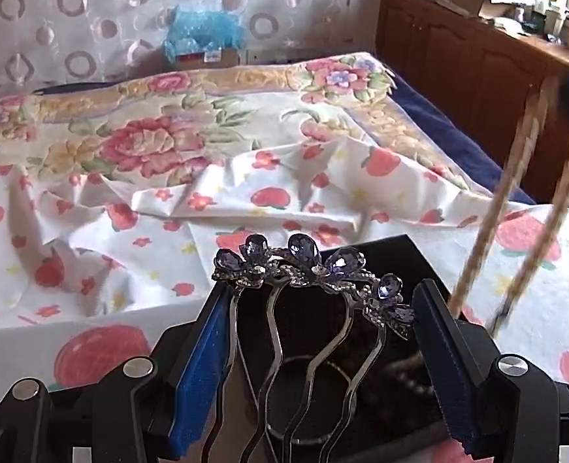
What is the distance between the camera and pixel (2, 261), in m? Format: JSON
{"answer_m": 0.606}
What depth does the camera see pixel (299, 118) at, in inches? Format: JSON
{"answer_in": 42.1}
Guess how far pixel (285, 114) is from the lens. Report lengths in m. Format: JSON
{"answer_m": 1.085}
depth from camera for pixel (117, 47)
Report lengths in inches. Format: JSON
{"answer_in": 65.3}
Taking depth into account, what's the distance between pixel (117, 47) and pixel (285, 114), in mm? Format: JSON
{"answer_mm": 1132}
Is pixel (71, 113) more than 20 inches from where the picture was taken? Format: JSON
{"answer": true}
